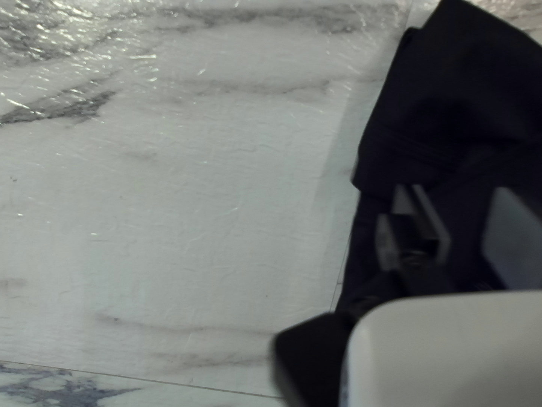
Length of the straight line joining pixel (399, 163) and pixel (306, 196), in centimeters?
6.0 cm

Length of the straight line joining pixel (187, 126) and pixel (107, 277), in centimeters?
10.2 cm

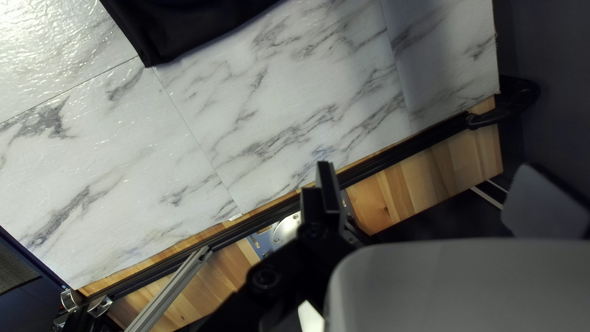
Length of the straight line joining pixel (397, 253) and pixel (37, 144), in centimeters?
49.9 cm

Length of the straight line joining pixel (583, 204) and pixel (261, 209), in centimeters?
45.4 cm

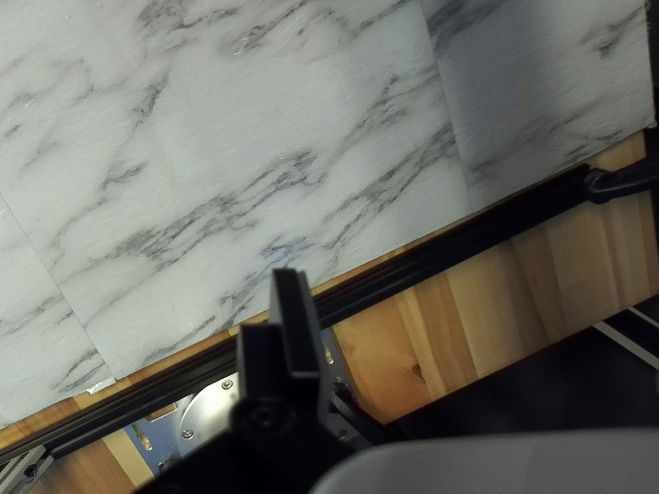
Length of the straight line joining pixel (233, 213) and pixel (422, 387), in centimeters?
25.1 cm

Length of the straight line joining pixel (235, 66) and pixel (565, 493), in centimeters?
40.6 cm

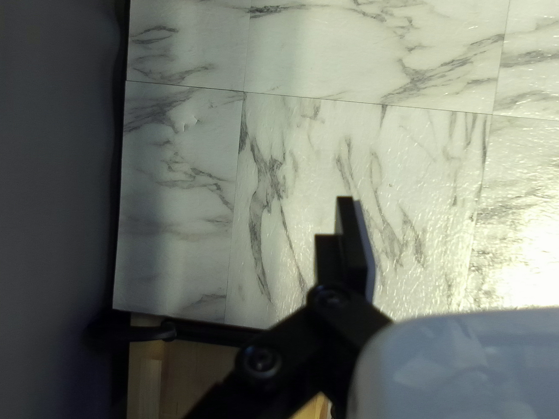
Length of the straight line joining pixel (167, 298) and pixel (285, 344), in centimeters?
53.7 cm

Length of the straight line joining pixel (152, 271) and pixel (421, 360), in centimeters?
57.1 cm

